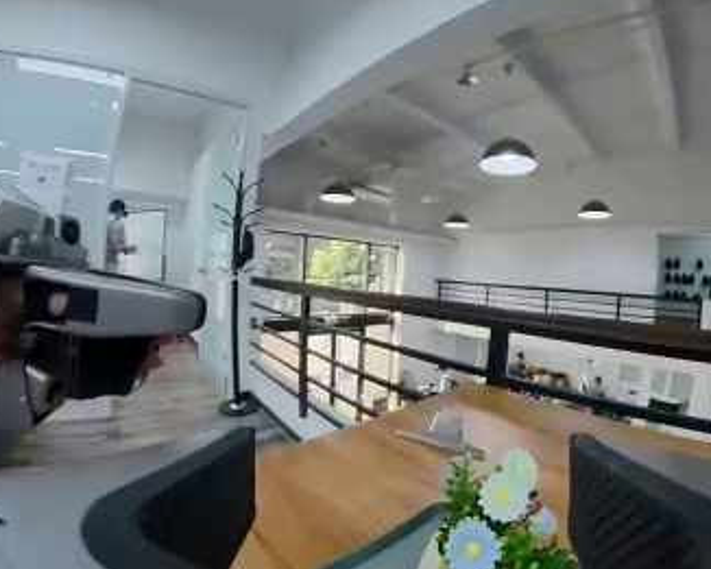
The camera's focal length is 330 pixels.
Range to the spot at pixel [101, 315], in centimetres? Leave out the unit. -> 16
So how far away from us is the spot at pixel [219, 94] in this picture, in centimetres? Leave out the unit. -> 233
how far away is the spot at pixel [376, 454] from the camera in this shot
(Unit: centimetres) Leave out the unit. -> 55
Quick check: how far is the spot at pixel [509, 319] from the spot at pixel [470, 1], in centimetres? Leave out the unit. -> 123
State how much farther from the camera the spot at pixel [470, 1] is than the spot at pixel [354, 567]. (Unit: centimetres) Leave out the unit. -> 71
Is the spot at pixel [509, 319] more distant from the camera than 70 cm? -> Yes
How far is the spot at pixel [238, 99] from where the picture was taken, in centimetres? Leave out the unit. -> 241
